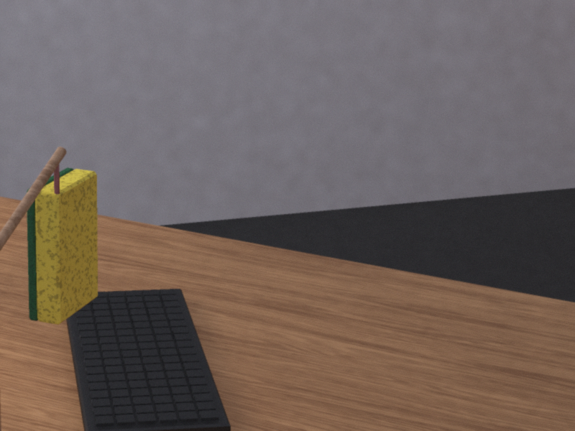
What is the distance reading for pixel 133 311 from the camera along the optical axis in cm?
173.7

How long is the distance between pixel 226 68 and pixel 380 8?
51.8cm

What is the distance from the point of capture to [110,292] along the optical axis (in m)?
1.789

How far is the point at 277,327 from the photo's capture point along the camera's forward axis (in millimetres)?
1749

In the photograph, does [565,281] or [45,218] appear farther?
[565,281]

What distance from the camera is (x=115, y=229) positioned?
205.3cm

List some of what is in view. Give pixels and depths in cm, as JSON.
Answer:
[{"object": "keyboard", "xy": [142, 365], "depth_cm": 160.7}]

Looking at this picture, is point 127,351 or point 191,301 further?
point 191,301

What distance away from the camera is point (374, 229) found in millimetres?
4938

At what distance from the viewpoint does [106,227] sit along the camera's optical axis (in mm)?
2060

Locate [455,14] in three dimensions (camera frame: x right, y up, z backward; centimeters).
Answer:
(51.9, 62.1, -507.1)

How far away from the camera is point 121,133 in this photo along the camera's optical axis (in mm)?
4786

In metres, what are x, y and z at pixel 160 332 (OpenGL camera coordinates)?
(-0.130, -0.120, -1.681)

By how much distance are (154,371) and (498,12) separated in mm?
3707

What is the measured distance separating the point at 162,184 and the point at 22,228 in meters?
2.838

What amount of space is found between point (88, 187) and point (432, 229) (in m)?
3.830

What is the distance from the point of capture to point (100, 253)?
1965mm

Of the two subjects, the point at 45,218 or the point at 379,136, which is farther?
the point at 379,136
